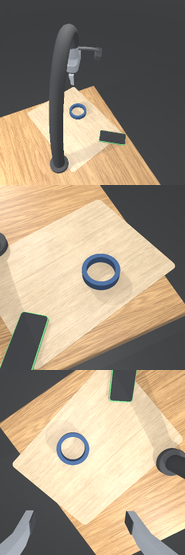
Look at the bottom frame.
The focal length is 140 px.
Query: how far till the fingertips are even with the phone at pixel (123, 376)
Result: Approximately 30.5 cm
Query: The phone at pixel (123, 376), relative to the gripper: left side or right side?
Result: Right
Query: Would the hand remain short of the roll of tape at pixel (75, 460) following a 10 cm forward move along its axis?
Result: Yep
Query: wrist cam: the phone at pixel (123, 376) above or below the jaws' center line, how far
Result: Up: 21.1 cm
